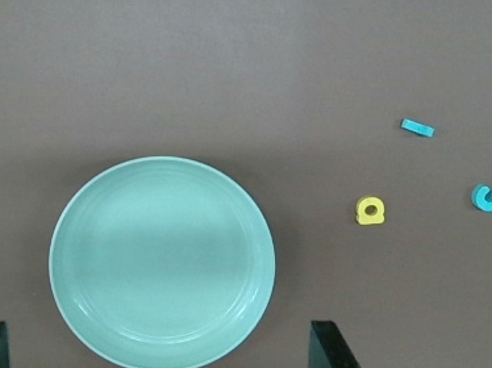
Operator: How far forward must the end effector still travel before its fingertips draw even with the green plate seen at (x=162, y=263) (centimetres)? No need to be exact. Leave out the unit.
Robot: 30
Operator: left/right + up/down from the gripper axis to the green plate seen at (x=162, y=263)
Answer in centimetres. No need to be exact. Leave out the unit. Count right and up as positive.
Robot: (-2, -8)
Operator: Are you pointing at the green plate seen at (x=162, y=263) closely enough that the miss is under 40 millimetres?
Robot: No
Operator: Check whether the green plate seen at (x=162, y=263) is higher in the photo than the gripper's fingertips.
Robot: Yes
